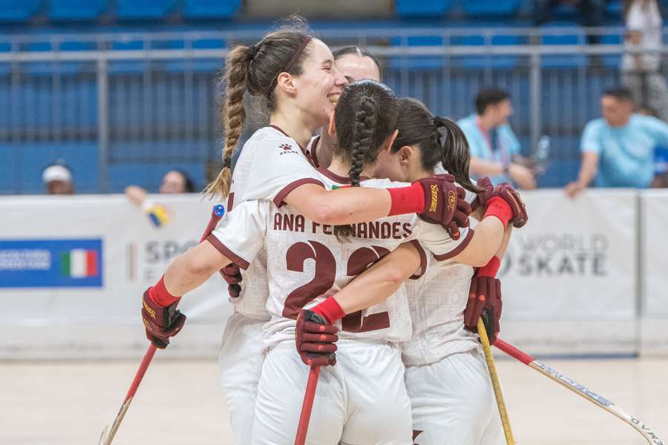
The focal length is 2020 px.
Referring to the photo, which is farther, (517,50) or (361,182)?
(517,50)

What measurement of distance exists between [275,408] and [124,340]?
1030cm

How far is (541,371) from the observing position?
707 centimetres

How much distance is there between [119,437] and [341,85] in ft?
16.8

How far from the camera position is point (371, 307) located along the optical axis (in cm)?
583

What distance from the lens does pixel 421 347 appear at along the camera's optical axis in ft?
21.2

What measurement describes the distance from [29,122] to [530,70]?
4.73 metres

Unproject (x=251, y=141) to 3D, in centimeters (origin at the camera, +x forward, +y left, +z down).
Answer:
(634, 26, -25)

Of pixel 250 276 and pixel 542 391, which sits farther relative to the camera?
pixel 542 391

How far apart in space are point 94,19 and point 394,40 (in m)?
4.01

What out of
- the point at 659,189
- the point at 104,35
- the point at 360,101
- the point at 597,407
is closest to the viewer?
the point at 360,101

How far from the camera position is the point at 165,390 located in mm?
13547

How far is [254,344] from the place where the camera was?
6395mm

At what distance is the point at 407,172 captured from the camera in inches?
253

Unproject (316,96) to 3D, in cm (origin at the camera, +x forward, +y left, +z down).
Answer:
(630, 5, -39)

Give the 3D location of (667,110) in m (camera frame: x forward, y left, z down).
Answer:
(18.78, -3.10, -1.04)

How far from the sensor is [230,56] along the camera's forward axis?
6.60 m

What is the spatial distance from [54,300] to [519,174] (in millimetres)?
3716

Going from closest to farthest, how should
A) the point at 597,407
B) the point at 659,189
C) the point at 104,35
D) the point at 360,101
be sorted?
the point at 360,101, the point at 597,407, the point at 659,189, the point at 104,35

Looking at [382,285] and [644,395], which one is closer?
[382,285]

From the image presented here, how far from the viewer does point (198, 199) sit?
1533 cm

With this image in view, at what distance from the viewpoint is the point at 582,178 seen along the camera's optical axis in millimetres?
15969

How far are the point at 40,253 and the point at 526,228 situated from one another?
147 inches
